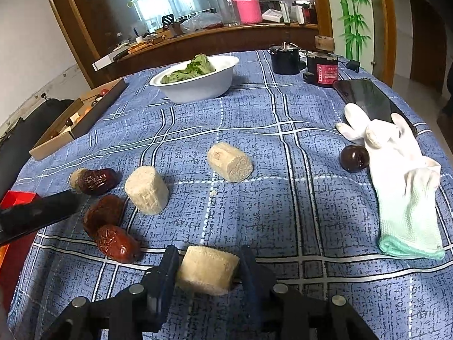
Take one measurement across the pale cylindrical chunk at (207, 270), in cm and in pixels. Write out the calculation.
Actual size ~ 3.1 cm
Edge pixels: (179, 265), (235, 276)
Size in pixels = sqrt((235 - 179)**2 + (276 - 265)**2) = 57 px
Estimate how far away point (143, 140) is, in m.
0.249
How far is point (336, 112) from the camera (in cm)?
19.3
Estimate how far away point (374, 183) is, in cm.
11.9
